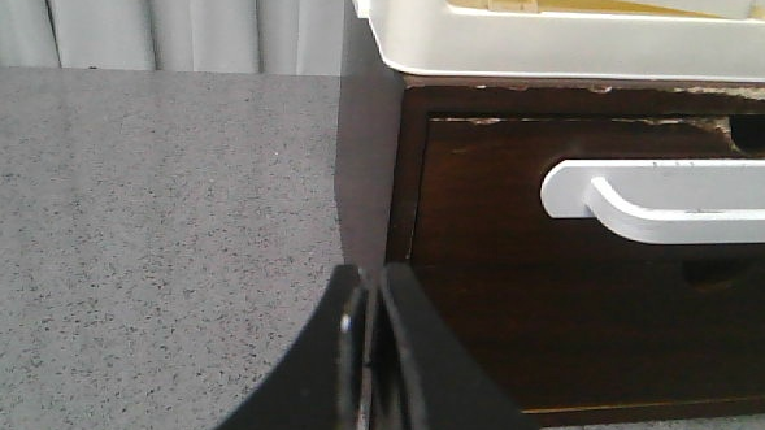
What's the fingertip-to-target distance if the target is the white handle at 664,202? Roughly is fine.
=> approximately 22 centimetres
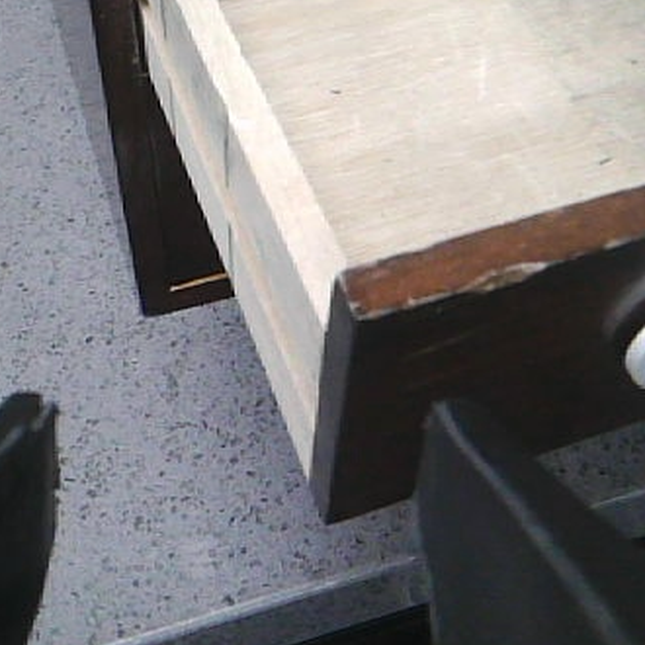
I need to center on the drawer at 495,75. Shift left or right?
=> right
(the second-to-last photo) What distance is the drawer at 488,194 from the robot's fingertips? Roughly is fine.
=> approximately 18 centimetres
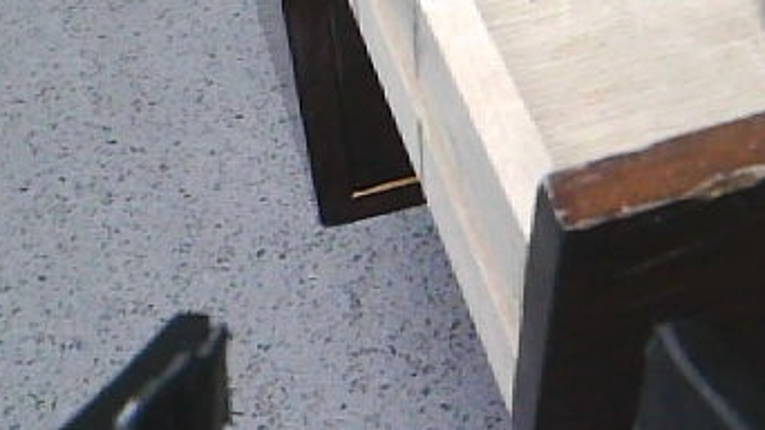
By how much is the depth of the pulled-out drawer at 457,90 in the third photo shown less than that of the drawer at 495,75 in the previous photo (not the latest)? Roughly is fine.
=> 11 centimetres
